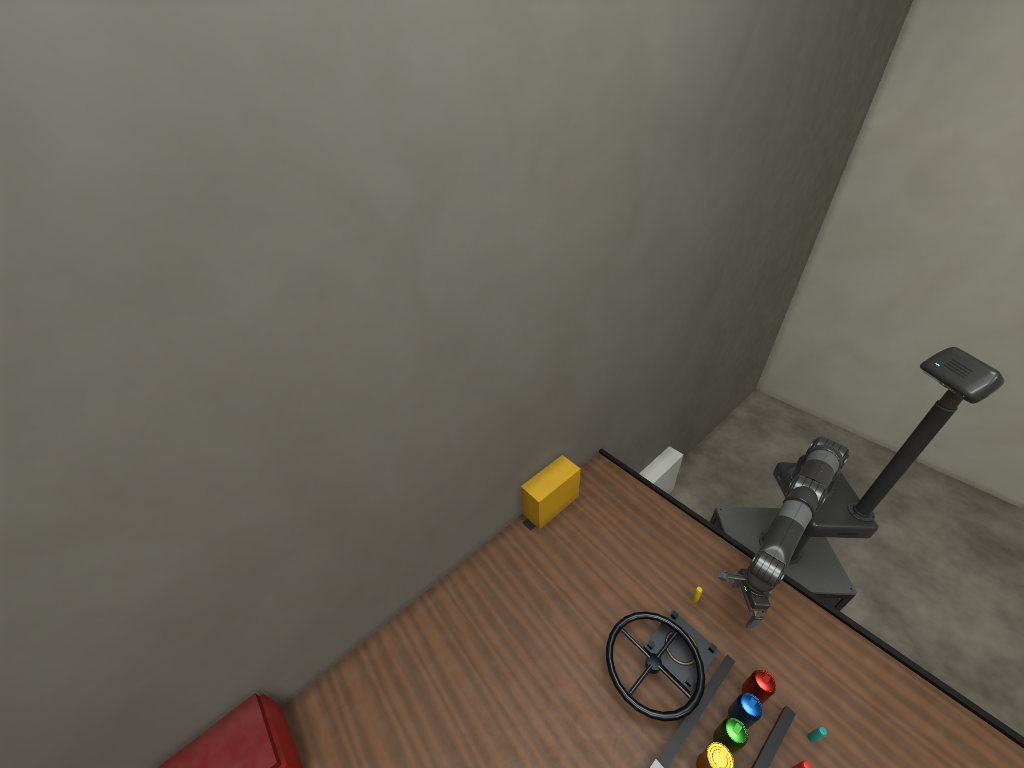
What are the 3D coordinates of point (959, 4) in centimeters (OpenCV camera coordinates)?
(206.2, -174.9, 192.1)

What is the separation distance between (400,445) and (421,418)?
0.088m

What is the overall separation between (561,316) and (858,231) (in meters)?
2.456

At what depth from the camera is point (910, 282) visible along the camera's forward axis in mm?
2483

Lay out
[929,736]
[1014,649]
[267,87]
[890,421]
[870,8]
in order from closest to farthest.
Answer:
[267,87], [929,736], [870,8], [1014,649], [890,421]

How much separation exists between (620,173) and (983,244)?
7.897ft

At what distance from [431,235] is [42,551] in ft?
2.775

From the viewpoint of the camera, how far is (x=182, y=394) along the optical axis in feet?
2.291

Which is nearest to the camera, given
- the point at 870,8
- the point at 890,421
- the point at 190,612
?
the point at 190,612

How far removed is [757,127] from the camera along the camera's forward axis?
5.156 ft

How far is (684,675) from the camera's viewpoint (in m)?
1.239

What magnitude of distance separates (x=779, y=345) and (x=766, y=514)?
5.050 feet

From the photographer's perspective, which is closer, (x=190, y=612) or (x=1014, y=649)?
(x=190, y=612)

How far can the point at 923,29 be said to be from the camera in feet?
6.662

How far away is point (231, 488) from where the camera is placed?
32.68 inches

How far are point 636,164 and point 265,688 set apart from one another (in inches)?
71.38

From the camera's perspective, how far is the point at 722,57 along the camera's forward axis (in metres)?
1.246

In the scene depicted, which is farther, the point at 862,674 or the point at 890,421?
the point at 890,421

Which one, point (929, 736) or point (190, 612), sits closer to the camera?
point (190, 612)

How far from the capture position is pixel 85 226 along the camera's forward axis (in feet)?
1.766

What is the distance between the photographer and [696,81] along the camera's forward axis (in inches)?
47.87

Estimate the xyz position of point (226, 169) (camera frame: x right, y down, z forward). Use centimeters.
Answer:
(-41.5, -31.2, 60.6)

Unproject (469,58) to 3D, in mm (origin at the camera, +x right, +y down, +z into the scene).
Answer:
(-78, -595, 762)
